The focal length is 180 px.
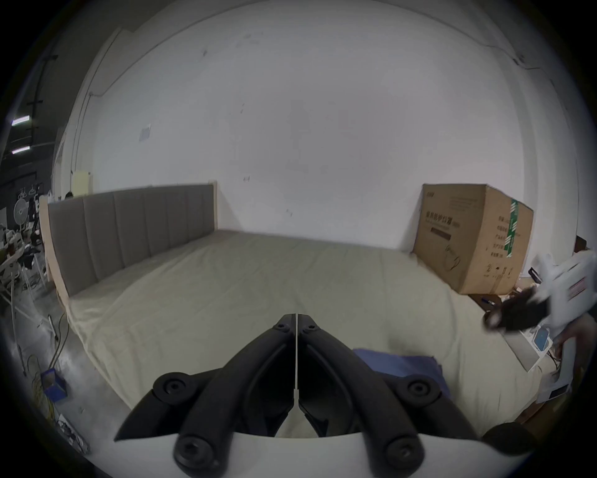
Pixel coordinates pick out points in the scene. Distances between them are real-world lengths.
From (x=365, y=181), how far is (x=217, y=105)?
1308mm

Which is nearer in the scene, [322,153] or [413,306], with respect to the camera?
[413,306]

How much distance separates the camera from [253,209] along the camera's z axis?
1246mm

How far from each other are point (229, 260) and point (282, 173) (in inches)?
27.63

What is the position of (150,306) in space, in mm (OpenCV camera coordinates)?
(-433, 197, 371)

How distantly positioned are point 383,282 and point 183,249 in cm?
99.7

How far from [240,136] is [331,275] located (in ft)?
3.777

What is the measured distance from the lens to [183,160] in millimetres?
1225

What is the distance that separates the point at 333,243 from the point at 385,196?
0.477 metres

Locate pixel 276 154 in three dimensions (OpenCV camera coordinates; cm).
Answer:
(-15.5, -58.6, 111.8)

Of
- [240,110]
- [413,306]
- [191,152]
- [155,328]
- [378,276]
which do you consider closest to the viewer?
[155,328]

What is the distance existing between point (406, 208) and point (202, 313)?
4.162ft

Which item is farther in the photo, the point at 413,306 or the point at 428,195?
the point at 428,195

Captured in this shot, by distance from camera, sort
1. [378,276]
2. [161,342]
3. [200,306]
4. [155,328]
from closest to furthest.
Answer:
[161,342]
[155,328]
[200,306]
[378,276]

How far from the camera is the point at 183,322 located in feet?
1.168

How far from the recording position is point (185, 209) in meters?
0.924

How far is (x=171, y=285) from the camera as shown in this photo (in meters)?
0.502

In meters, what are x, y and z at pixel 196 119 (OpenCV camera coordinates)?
(-0.880, -1.028, 1.113)

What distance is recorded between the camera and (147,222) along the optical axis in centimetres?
65.0

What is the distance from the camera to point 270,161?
1.139 m

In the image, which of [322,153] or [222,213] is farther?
[222,213]

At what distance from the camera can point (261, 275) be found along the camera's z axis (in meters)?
0.656

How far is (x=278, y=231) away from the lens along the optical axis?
49.52 inches
